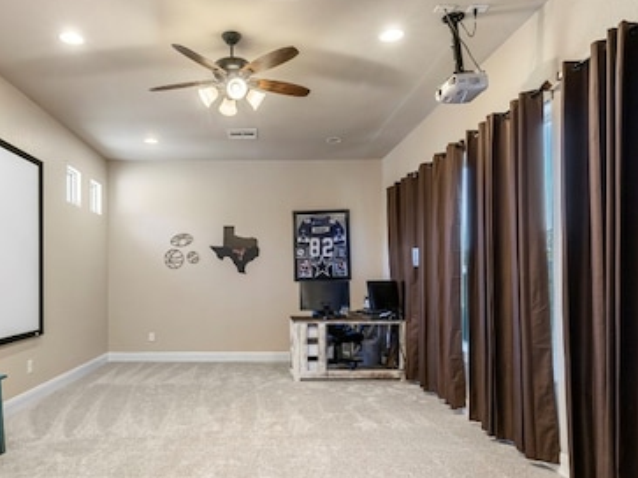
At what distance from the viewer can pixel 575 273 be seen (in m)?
2.81

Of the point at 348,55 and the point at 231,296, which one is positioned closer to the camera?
the point at 348,55

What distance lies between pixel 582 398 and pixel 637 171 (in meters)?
1.18

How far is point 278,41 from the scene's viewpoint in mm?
3566

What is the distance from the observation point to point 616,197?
2.44 metres

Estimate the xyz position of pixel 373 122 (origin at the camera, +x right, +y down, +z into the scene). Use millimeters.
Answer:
(552, -1278, 5560)

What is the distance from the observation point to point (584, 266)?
2809 millimetres

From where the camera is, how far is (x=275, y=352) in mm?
6824

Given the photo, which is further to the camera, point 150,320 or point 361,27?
point 150,320

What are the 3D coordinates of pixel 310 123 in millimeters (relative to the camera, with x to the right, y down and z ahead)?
(-148, -1272, 5489)

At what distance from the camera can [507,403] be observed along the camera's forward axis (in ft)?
11.4

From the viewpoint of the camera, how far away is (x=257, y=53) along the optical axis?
3.73 metres

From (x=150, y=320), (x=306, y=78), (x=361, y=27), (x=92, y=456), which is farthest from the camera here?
(x=150, y=320)

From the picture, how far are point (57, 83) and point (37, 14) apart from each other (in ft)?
3.69

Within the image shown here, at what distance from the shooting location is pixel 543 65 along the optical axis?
3369 millimetres

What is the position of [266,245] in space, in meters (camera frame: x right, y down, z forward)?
(-0.82, 0.11, 6.95)

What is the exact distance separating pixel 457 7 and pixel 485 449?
295 centimetres

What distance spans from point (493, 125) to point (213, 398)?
3.43 m

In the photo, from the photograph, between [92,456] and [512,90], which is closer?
[92,456]

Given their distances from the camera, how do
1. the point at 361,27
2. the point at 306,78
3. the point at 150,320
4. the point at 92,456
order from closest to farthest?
the point at 92,456 → the point at 361,27 → the point at 306,78 → the point at 150,320

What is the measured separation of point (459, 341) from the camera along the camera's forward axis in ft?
14.4

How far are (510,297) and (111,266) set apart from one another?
211 inches

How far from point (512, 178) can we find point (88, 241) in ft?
16.1
